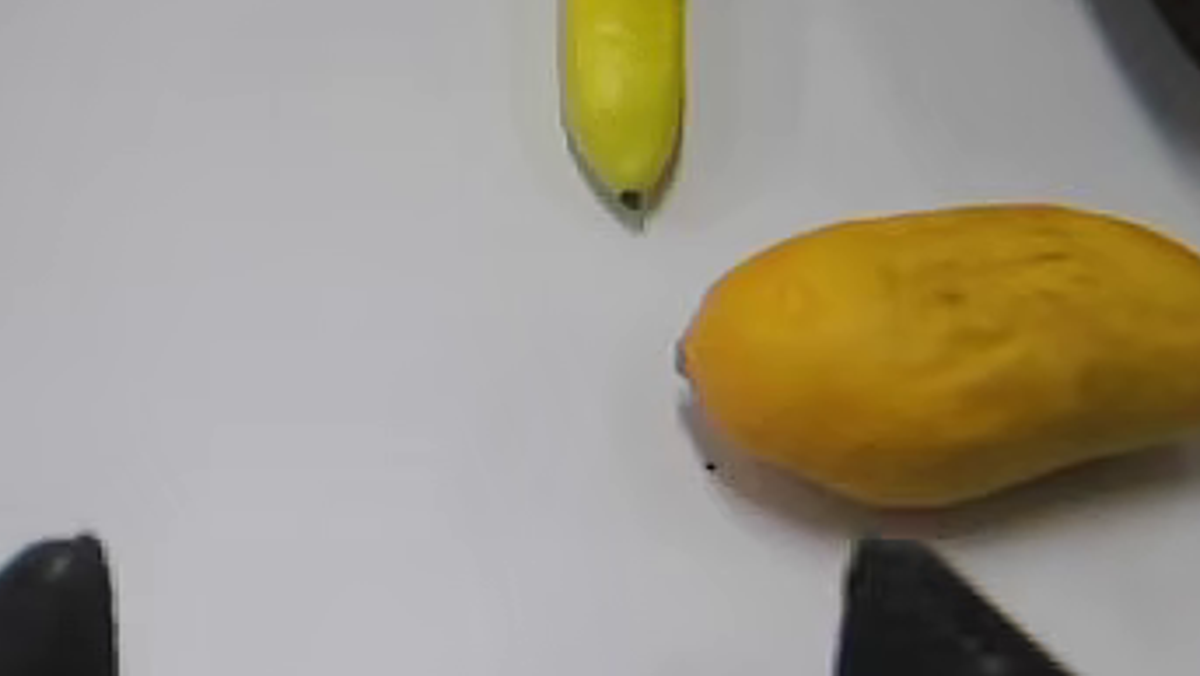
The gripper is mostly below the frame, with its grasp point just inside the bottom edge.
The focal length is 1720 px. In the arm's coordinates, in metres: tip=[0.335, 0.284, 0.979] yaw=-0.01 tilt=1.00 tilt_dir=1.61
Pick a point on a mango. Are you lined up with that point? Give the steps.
Mango: pixel (977, 352)
Going straight down, the gripper lands: below the picture
Gap right in the picture ≈ 0.087 m
Gap up in the picture ≈ 0.122 m
Picture right, in the arm's axes = (cos(yaw), sin(yaw)) = (cos(-0.01), sin(-0.01)) = (1.000, -0.010)
Picture up, in the arm's axes = (-sin(yaw), cos(yaw)) = (0.010, 1.000)
Move = gap right * picture right + gap up * picture up = 0.087 * (1.000, -0.010) + 0.122 * (0.010, 1.000) = (0.088, 0.121) m
Goal = tip + move = (0.335, 0.284) + (0.088, 0.121) = (0.423, 0.405) m
Distance to move = sqrt(0.088^2 + 0.121^2) = 0.150 m
Lined up (within 0.02 m)? 0.150 >= 0.02, so no
